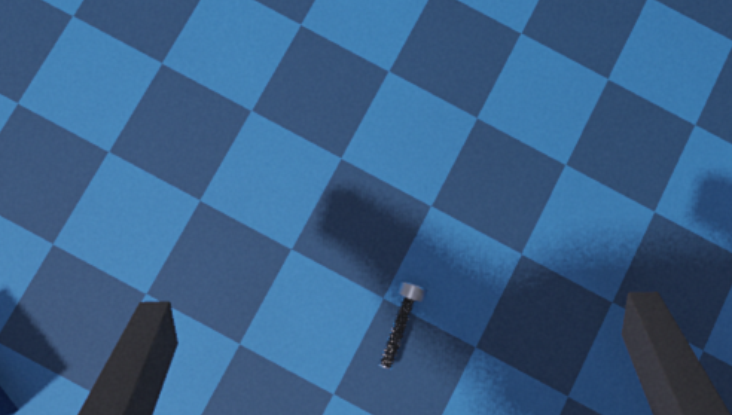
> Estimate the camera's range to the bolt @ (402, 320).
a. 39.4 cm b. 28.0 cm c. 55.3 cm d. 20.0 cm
d
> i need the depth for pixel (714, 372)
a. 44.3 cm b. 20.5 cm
b
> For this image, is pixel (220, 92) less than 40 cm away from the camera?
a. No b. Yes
b
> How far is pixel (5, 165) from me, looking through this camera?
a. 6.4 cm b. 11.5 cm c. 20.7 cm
c
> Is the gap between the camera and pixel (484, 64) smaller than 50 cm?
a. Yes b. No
a
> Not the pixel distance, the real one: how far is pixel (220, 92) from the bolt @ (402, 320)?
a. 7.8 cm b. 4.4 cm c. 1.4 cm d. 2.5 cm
a
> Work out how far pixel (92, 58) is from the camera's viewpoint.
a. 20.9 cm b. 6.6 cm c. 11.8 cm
a
